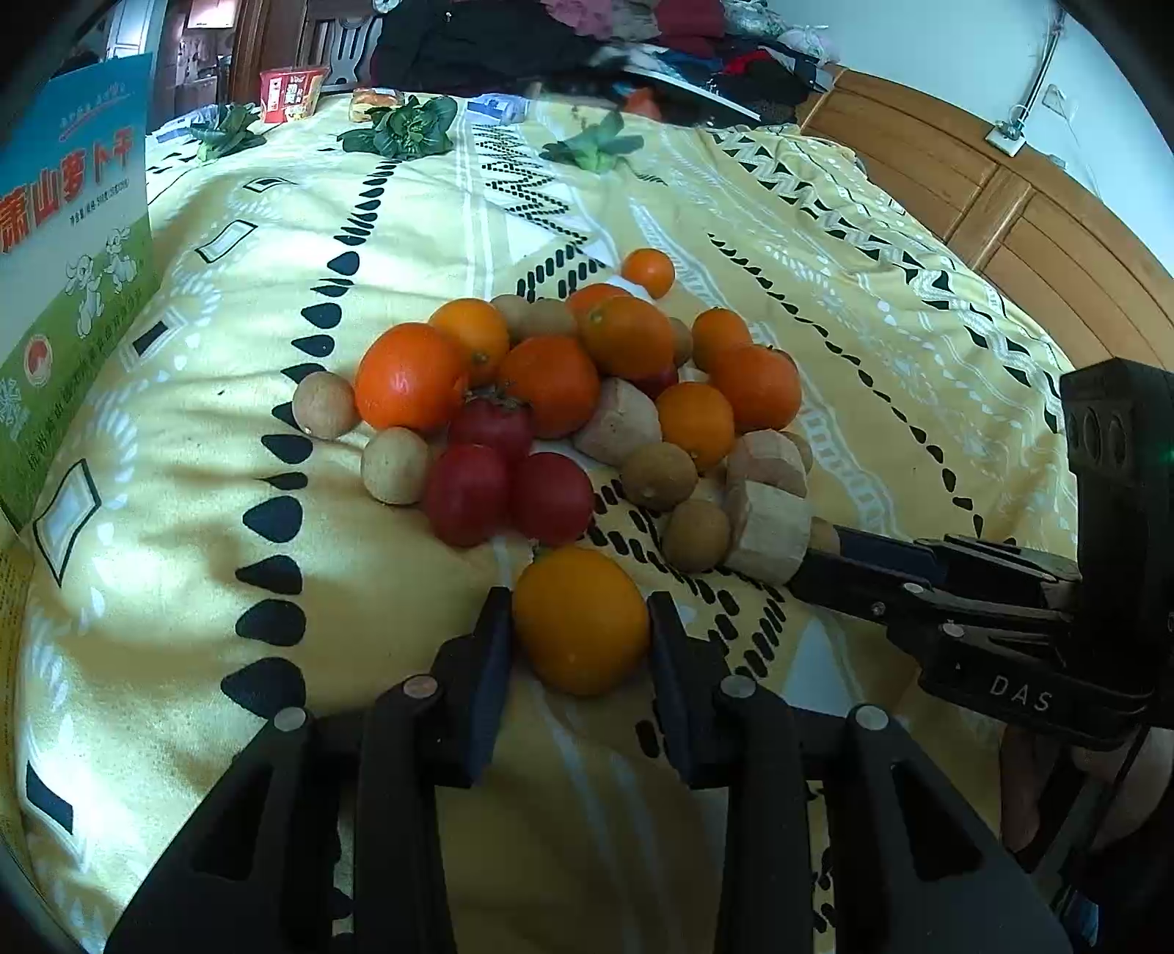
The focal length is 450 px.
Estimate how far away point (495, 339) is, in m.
0.161
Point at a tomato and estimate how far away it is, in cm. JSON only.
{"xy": [467, 494], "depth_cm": 12.1}
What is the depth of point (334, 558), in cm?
10.4
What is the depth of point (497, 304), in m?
0.187
